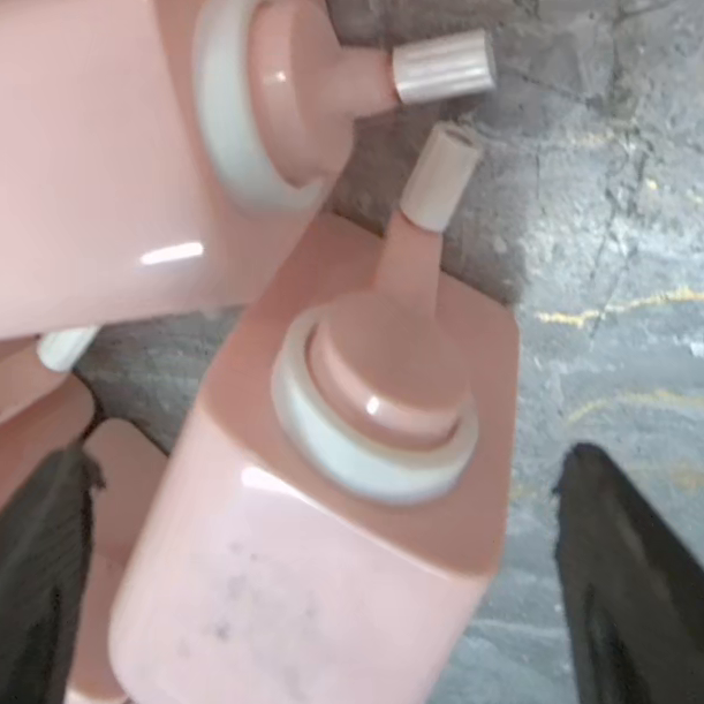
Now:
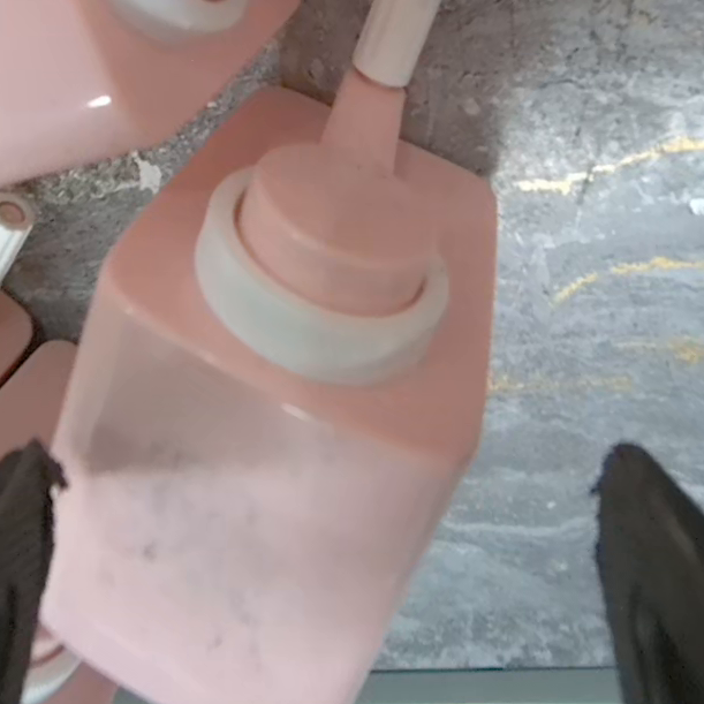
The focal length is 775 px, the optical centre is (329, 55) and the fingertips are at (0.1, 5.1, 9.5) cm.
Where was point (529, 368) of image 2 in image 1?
[542, 479]
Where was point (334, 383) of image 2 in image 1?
[383, 504]
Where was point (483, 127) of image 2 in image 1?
[509, 263]
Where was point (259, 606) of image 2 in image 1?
[312, 688]
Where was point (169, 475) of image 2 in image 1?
[243, 571]
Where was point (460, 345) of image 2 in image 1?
[489, 473]
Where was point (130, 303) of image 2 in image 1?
[221, 427]
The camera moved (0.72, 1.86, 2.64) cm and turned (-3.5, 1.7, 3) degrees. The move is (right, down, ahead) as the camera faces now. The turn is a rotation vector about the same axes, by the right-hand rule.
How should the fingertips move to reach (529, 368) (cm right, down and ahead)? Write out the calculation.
Same point in image 1: (542, 479)
Lens distortion: small, but non-square pixels can throw off triangulation
Depth ≈ 17.3 cm
Right of the camera ≈ 4.5 cm
Down from the camera ≈ 6.5 cm
From the fingertips = (right, down, depth) - fingertips = (4.5, 6.5, 17.3) - (0.1, 5.1, 9.5) = (4.4, 1.4, 7.8) cm
Between the fingers? no
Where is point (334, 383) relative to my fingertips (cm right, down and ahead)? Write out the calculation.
Same point in image 1: (383, 504)
Lens distortion: small, but non-square pixels can throw off triangulation
Depth ≈ 9.6 cm
Right of the camera ≈ 0.1 cm
Down from the camera ≈ 3.8 cm
From the fingertips = (right, down, depth) - fingertips = (0.1, 3.8, 9.6) - (0.1, 5.1, 9.5) = (0.0, -1.3, 0.1) cm
Between the fingers? maybe
